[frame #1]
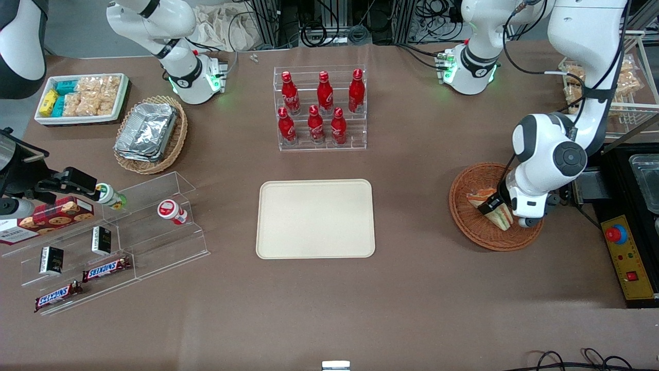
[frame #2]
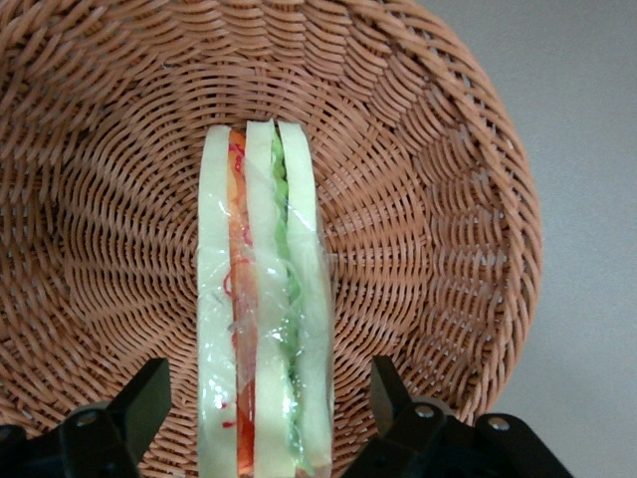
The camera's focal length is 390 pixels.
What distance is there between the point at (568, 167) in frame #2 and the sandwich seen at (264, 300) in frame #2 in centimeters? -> 19.5 cm
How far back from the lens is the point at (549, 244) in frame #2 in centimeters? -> 23.3 cm
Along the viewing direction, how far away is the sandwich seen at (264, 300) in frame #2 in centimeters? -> 13.6 cm
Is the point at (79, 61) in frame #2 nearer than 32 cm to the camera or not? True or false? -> true
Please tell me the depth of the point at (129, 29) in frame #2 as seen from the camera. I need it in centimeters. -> 17.2 cm
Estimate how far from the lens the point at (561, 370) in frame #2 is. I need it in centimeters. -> 25.3 cm
